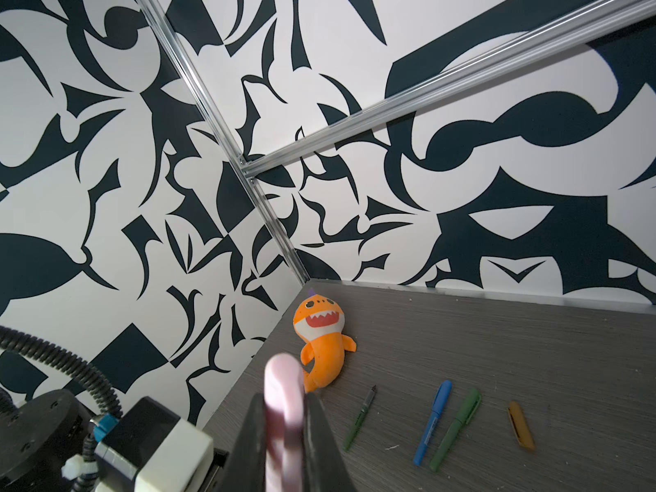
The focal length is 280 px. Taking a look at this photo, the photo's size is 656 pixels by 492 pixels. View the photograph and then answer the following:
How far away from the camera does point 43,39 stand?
18.43 inches

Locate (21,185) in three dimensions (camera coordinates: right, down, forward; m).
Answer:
(-0.581, -0.109, 0.437)

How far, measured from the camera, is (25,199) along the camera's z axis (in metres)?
0.440

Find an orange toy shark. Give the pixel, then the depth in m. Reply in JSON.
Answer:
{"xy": [321, 336], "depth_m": 0.623}

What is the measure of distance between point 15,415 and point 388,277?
2.432ft

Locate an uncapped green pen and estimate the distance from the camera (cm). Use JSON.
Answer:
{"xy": [361, 419], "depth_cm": 51.6}

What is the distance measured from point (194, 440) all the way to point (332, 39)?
22.70 inches

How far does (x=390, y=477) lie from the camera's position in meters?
0.440

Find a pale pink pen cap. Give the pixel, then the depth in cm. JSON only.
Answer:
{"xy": [282, 379], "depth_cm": 8.4}

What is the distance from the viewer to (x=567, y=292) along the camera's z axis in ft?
1.917

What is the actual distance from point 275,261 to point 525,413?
0.683 meters

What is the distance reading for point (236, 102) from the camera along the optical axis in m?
0.680

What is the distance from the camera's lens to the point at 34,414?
6.22 inches

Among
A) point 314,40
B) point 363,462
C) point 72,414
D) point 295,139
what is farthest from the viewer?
point 295,139

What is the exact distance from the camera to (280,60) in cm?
56.5

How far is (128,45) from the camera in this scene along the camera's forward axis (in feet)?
1.926

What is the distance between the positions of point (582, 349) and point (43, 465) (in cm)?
65.7

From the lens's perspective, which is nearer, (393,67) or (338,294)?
(393,67)

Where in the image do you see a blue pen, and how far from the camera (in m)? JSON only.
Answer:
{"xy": [432, 421], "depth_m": 0.472}

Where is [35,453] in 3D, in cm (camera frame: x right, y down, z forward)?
(-17.4, 11.6, 13.7)

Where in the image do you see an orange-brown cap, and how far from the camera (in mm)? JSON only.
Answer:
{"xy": [521, 433], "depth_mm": 423}

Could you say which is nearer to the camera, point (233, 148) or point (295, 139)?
point (295, 139)
